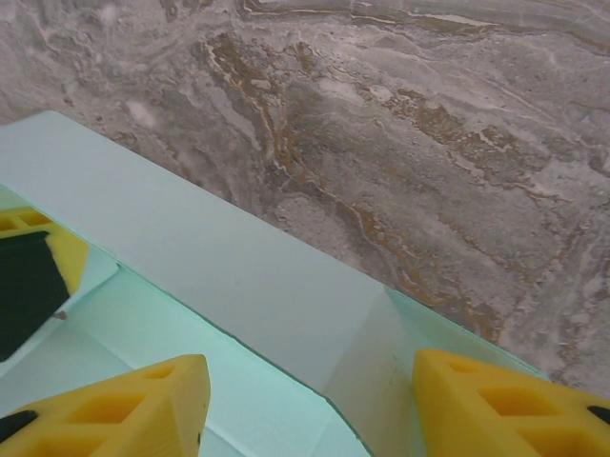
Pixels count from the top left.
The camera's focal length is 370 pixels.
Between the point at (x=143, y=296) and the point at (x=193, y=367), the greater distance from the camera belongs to the point at (x=143, y=296).
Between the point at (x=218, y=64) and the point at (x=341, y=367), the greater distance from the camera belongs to the point at (x=218, y=64).
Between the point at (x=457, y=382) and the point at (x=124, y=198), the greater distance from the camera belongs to the point at (x=124, y=198).
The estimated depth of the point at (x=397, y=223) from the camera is 10in.
